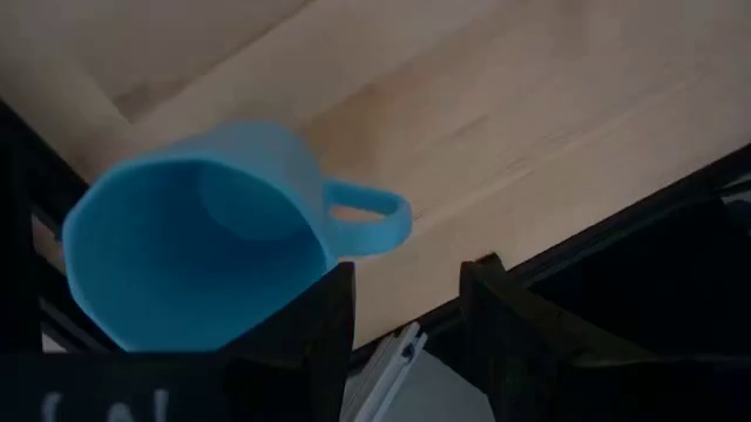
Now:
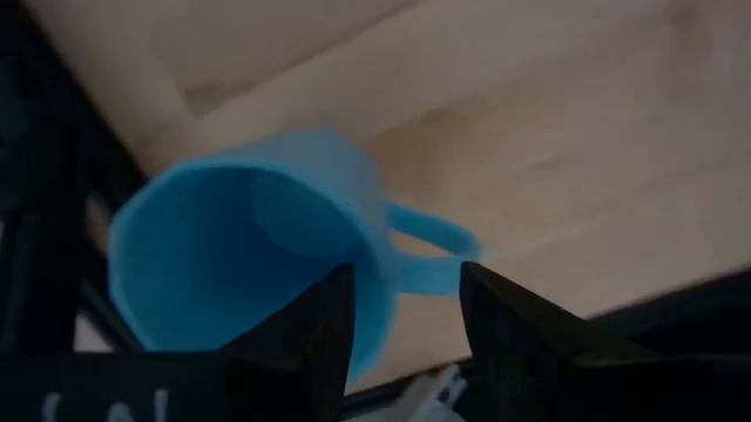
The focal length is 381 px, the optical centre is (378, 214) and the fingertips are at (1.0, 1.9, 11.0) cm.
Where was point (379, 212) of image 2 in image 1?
[317, 192]
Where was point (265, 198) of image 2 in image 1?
[210, 187]
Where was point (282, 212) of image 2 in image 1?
[229, 203]
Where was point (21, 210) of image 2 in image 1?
out of view
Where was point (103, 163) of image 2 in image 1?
[40, 177]
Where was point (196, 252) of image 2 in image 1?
[149, 247]
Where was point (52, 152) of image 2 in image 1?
out of view
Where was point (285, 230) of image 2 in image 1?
[235, 219]
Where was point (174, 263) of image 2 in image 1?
[128, 259]
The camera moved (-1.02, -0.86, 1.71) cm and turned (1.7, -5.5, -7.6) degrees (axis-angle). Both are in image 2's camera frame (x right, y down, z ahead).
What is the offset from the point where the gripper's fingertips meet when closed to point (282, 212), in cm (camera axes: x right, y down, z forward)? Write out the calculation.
Match in image 1: (229, 203)
Lens distortion: small
With the camera's turn undone = (229, 203) rotated by (-1.7, 5.5, 7.6) degrees = (272, 198)
Shift in y = 198 - 212 = -14 px
Pixels from centre = 198 - 214 = -16 px
Depth = (focal length * move down - pixels from centre * move ahead) / shift = (381 * (-0.86) - (-16) * 1.71) / (-14) = (-327.66 - (-27.36)) / (-14) = -300.3 / (-14) = 21.4 cm
Right of the camera = (x - centre x) * depth / focal length = (282 - 378) * 21.4 / 381 = -5.4 cm
Down from the camera = (y - centre y) * depth / focal length = (212 - 214) * 21.4 / 381 = -0.1 cm
From the fingertips = (right, down, depth) - fingertips = (-5.4, -0.1, 21.4) - (1.0, 1.9, 11.0) = (-6.4, -2.0, 10.4) cm
Is that point where the fingertips would close? no
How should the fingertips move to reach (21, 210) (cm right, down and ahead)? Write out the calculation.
Match in image 1: out of view, so can't triangulate
Estimated depth ~ 15.8 cm
Right of the camera ~ -15.0 cm
Down from the camera ~ -0.2 cm
From the fingertips = (right, down, depth) - fingertips = (-15.0, -0.2, 15.8) - (1.0, 1.9, 11.0) = (-16.0, -2.1, 4.8) cm
Is that point where the fingertips would close? no
